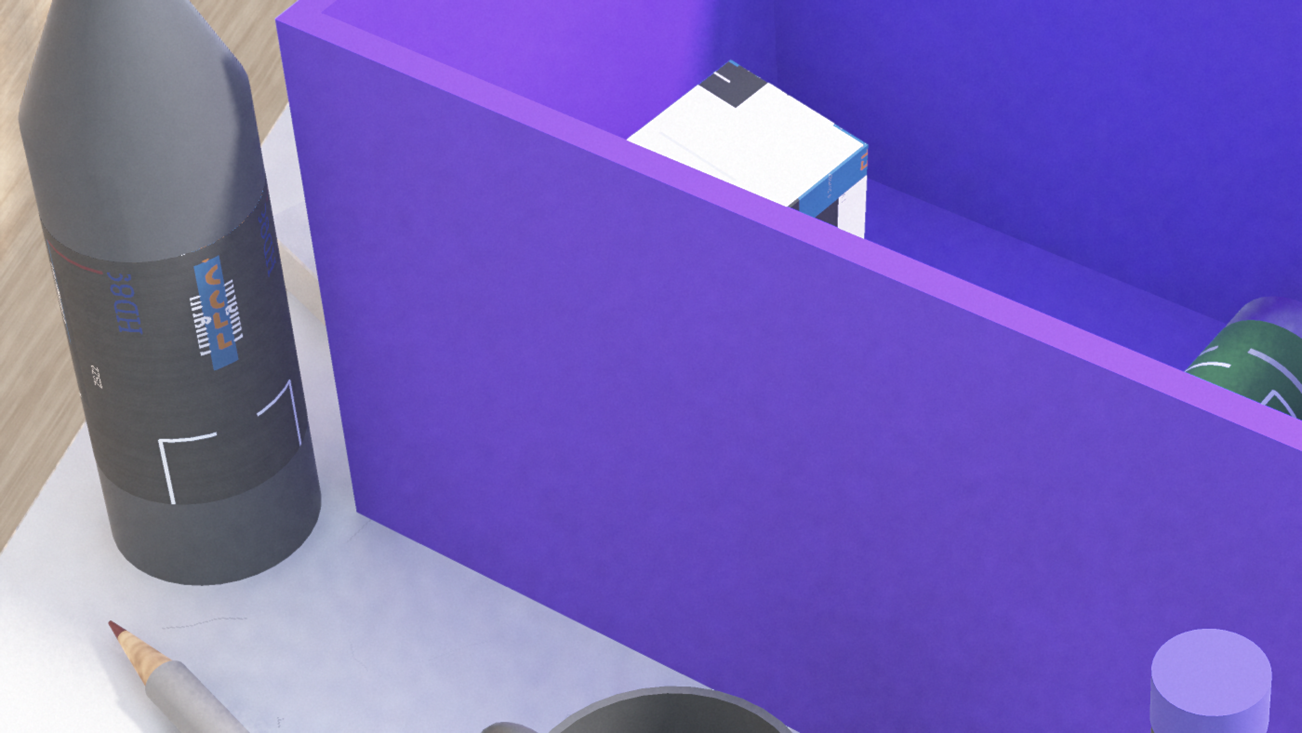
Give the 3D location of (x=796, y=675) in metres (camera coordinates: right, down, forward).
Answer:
(0.048, 0.101, 1.223)

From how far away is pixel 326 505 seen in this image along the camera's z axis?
1.34 meters

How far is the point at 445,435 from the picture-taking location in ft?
4.16

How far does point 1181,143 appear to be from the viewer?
1333mm

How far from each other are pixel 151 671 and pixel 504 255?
0.20 meters

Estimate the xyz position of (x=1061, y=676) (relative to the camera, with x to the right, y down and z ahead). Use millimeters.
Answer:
(125, 94, 1135)

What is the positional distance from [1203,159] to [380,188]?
31.1 cm

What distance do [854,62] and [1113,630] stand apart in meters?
0.37

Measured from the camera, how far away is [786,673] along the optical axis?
1.23 m

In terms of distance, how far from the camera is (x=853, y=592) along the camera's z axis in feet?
3.86

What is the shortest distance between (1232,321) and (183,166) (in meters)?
0.38

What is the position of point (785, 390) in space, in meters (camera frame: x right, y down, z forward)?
(0.041, 0.007, 1.136)

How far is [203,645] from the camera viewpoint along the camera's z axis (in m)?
1.29

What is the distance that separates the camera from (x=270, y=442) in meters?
1.28

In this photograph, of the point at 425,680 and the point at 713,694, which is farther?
the point at 425,680

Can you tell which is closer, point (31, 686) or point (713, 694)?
point (713, 694)

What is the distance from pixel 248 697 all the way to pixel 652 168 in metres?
0.27

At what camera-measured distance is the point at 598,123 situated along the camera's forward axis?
4.432ft

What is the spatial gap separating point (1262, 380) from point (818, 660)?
0.19m

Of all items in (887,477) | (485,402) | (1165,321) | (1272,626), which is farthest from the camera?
(1165,321)

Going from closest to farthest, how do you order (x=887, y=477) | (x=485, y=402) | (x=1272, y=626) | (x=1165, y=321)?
(x=1272, y=626), (x=887, y=477), (x=485, y=402), (x=1165, y=321)

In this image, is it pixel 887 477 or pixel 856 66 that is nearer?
pixel 887 477

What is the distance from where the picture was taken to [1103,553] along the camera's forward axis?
42.84 inches
